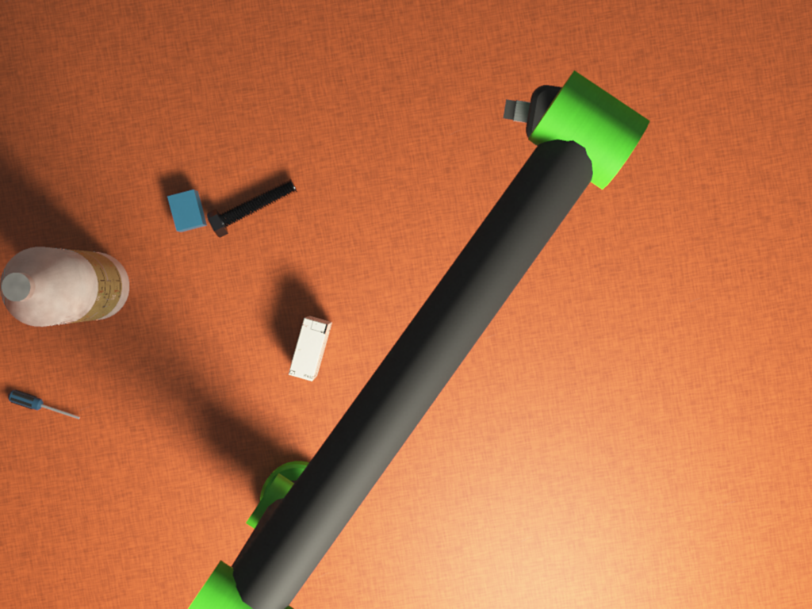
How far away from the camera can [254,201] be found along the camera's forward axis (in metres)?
1.503

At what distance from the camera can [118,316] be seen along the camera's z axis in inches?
60.14

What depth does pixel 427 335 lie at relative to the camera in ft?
3.159

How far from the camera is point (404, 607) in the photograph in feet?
5.035

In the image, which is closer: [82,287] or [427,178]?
[82,287]

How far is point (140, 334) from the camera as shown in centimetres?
152.8

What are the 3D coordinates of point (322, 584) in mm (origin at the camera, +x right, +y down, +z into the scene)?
(-109, 365, 1534)

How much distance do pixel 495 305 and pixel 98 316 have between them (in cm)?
66.3

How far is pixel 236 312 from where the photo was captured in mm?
1527

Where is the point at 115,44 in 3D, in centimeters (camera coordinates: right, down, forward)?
(-37.7, -33.6, 152.1)

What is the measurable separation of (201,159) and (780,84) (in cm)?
75.7

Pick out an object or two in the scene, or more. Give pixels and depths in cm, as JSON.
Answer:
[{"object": "bolt", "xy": [247, 208], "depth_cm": 150.3}, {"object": "screwdriver", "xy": [32, 402], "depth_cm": 151.3}]

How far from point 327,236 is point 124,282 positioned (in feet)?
0.871

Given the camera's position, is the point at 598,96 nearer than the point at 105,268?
Yes

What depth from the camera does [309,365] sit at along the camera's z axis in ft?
4.744

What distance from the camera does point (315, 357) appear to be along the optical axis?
1.446m

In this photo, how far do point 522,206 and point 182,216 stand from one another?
64.5 cm

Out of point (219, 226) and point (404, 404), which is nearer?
point (404, 404)
